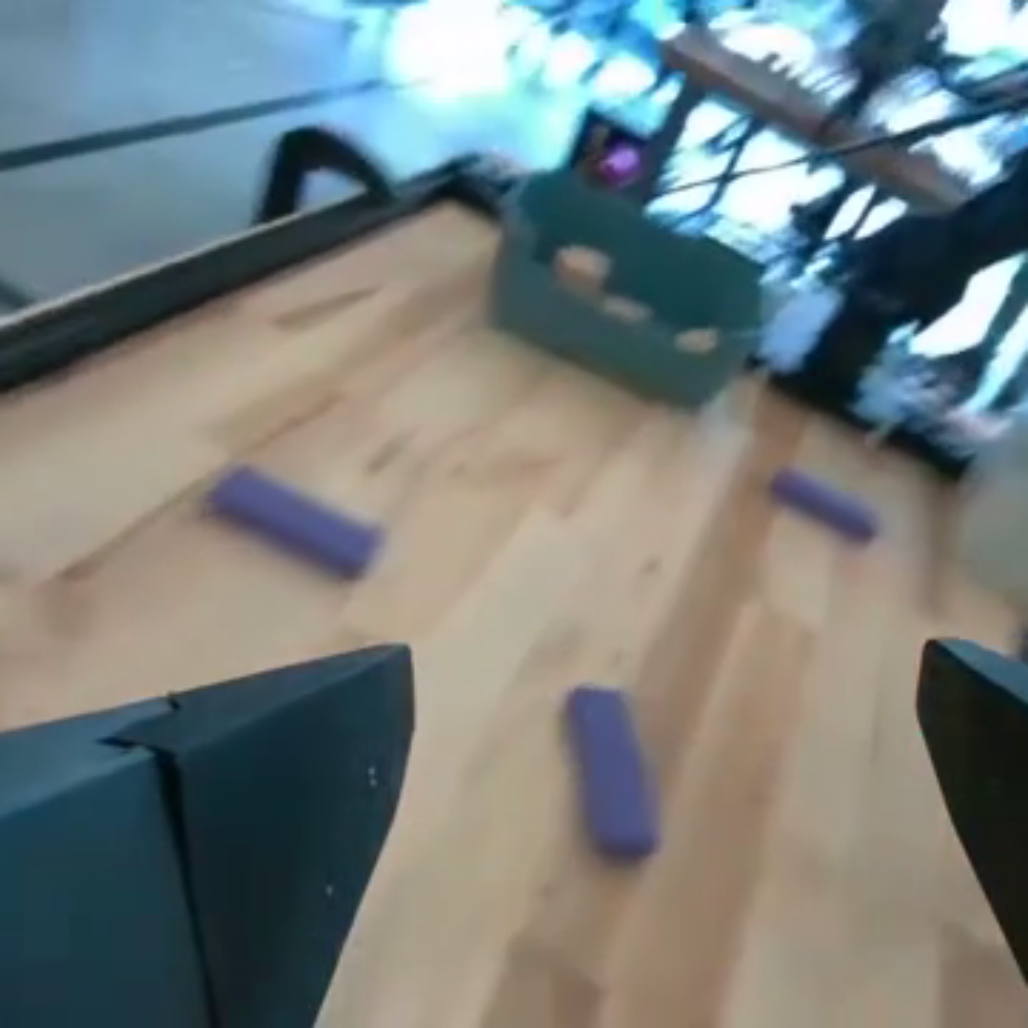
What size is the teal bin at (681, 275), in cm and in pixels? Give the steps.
Real span ≈ 18.3 cm
Edges: (504, 236), (748, 353)
Span in pixels = √((748 − 504)² + (353 − 236)²) = 271 px
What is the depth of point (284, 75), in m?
3.187
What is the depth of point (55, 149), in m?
2.251
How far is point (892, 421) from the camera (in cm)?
76.5
